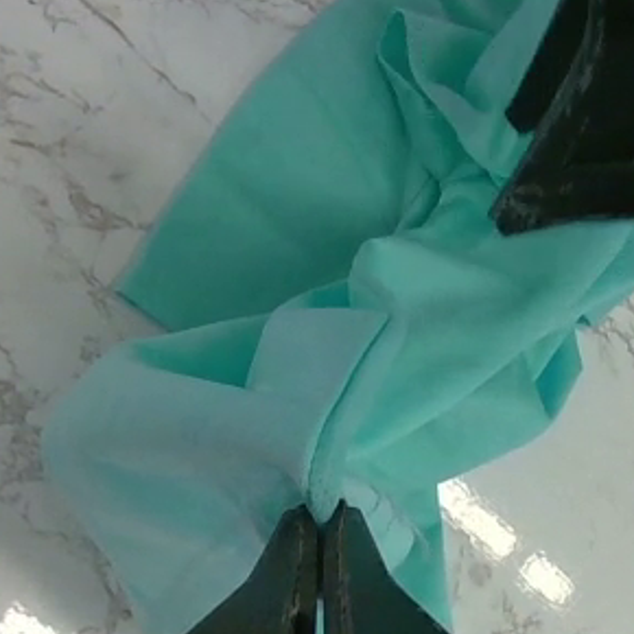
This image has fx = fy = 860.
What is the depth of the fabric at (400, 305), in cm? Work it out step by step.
Actual size ≈ 20.6 cm
Edge pixels: (187, 183), (562, 399)
Apparent size = √((562 − 187)² + (399 − 183)²) = 433 px
Distance from the camera = focal length × actual size / apparent size = 860 × 20.6 / 433 = 40.9 cm
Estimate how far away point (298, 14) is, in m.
0.424
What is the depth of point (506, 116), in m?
0.396
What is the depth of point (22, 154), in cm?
38.5
